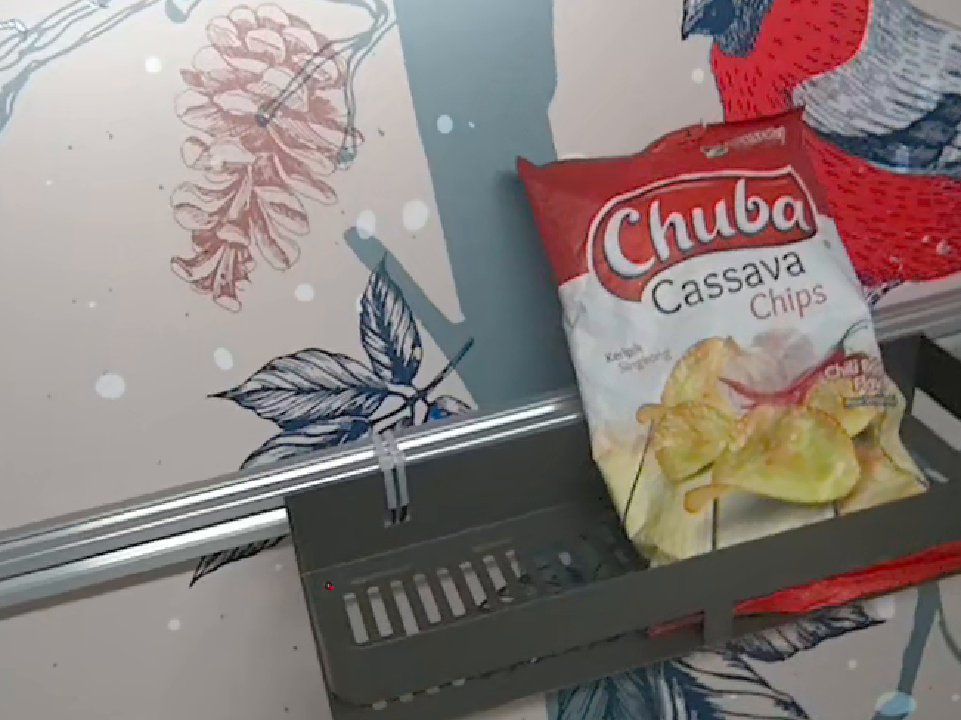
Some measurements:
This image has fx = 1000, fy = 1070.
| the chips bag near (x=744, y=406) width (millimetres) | 161 |
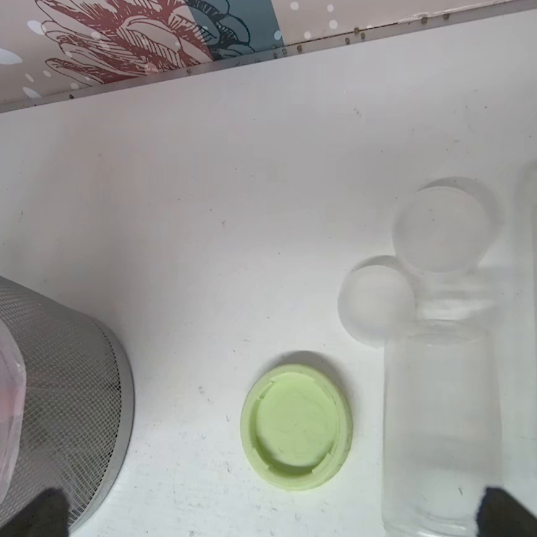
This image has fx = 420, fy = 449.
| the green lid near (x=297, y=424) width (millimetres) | 79 |
